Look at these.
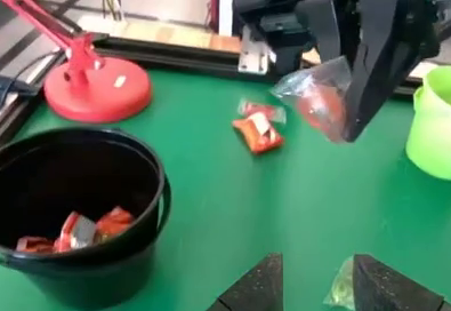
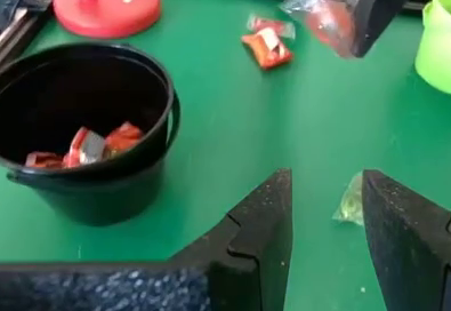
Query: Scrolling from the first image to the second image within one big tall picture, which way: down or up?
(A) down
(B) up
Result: (A)
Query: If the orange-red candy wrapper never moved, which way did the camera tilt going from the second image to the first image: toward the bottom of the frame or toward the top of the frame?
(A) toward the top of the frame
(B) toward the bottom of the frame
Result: (A)
